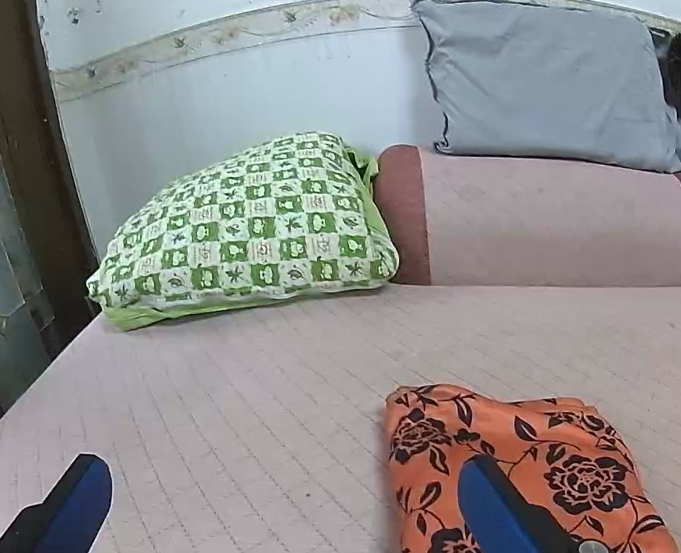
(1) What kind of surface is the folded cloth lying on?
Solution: It is lying on a pale pink surface with stitched lines, like a bed or sofa seat.
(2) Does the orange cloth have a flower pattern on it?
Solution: Yes, dark flowers and leaves.
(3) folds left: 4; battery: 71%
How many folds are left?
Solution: 4 folds
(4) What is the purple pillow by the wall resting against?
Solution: There's no purple pillow; the pillows are green-and-white and grey.
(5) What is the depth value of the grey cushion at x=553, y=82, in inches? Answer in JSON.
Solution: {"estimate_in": 32.2}
